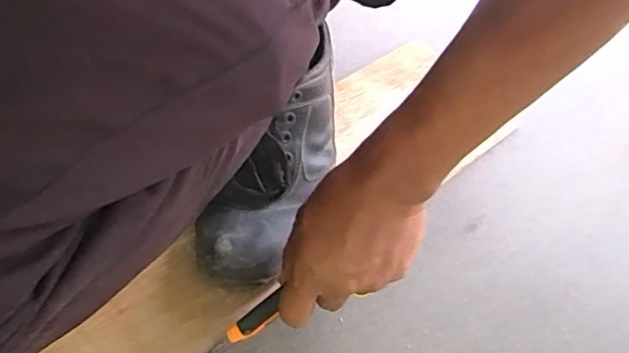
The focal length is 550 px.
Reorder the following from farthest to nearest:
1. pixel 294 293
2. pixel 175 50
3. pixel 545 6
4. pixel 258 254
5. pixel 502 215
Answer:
pixel 502 215 → pixel 258 254 → pixel 294 293 → pixel 545 6 → pixel 175 50

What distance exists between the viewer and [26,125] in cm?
15.5

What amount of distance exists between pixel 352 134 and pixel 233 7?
1.226 feet

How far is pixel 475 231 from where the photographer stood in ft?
1.733

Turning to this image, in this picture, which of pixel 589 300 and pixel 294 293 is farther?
pixel 589 300

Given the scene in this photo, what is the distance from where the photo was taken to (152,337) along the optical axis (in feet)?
1.457

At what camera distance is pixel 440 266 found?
503mm

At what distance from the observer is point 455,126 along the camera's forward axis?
1.105 ft

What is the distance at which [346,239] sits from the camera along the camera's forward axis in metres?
0.365

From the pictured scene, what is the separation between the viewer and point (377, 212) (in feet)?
1.200

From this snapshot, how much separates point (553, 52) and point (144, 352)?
1.193ft

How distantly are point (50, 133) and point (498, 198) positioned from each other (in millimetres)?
481

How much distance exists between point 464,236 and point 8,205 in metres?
0.439

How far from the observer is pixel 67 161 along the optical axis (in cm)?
16.3

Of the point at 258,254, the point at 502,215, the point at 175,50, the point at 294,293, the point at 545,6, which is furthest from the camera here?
the point at 502,215

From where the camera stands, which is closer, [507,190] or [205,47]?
[205,47]

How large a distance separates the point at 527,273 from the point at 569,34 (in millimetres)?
271

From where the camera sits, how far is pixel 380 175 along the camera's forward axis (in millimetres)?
357

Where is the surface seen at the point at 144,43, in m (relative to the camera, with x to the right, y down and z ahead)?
(-0.056, -0.044, 0.185)

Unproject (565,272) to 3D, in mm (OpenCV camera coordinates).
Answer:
(239, 91, 507)

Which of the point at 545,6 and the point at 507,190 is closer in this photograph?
the point at 545,6

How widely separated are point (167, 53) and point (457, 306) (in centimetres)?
37.4

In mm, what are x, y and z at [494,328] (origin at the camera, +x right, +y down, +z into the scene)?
(157, 132, 468)
